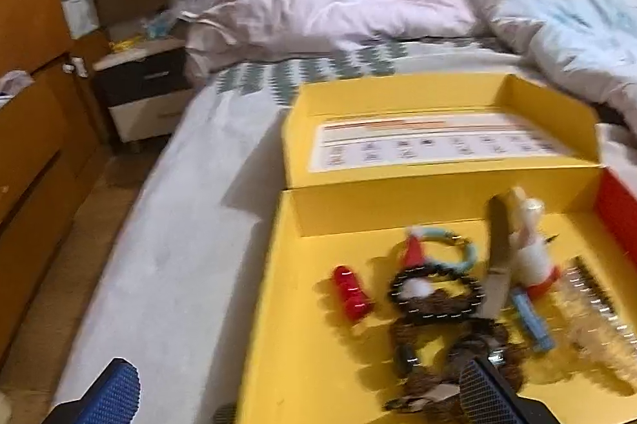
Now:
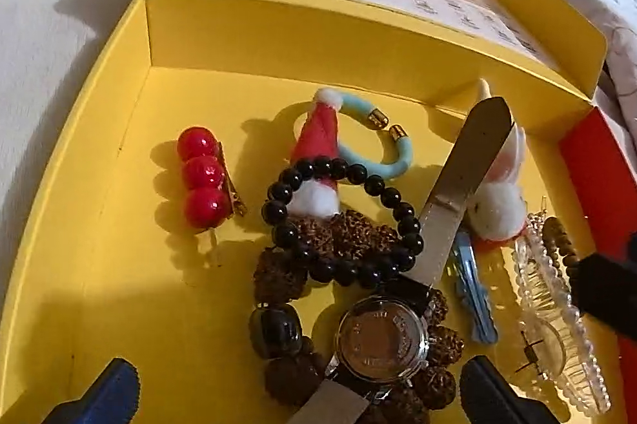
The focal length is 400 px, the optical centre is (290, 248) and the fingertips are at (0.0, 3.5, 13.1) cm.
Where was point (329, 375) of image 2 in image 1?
[443, 384]
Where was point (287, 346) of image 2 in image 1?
[415, 371]
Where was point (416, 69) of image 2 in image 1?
[467, 196]
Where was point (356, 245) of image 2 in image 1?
[444, 306]
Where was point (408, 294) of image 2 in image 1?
[484, 329]
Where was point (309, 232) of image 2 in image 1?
[414, 305]
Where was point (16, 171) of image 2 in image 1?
[227, 305]
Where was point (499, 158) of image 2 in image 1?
[520, 233]
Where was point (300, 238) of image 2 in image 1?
[409, 309]
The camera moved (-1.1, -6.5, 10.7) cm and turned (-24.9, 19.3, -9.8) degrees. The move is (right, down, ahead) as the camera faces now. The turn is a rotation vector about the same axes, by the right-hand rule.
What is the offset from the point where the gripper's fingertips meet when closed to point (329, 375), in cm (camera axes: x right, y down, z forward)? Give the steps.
Match in image 1: (443, 384)
Lens distortion: too large to triangulate
Estimated depth ≈ 14.9 cm
Right of the camera ≈ 1.5 cm
Down from the camera ≈ 5.0 cm
From the fingertips = (right, down, depth) - fingertips = (1.5, 5.0, 14.9) - (0.0, 3.5, 13.1) = (1.5, 1.5, 1.8) cm
If I closed now, would that point be between the fingertips? no
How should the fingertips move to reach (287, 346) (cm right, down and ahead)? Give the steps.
Match in image 1: (415, 371)
Lens distortion: small
Corrected for the turn = (415, 371) rotated by (24.9, -19.3, 9.8) degrees = (267, 198)
Disparity in y = 198 - 346 = -148 px
Pixels from centre = 198 - 248 = -50 px
Depth = (focal length · move down - pixels from centre · move ahead) / disparity = (400 · (-6.5) - (-50) · 10.7) / (-148) = (-2600 - (-535)) / (-148) = -2065 / (-148) = 14.0 cm
Right of the camera = (x - centre x) · depth / focal length = (287 - 290) · 14.0 / 400 = -0.1 cm
Down from the camera = (y - centre y) · depth / focal length = (346 - 248) · 14.0 / 400 = 3.4 cm
From the fingertips = (right, down, depth) - fingertips = (-0.1, 3.4, 14.0) - (0.0, 3.5, 13.1) = (-0.1, -0.1, 0.9) cm
If I closed now, would that point be between the fingertips? maybe
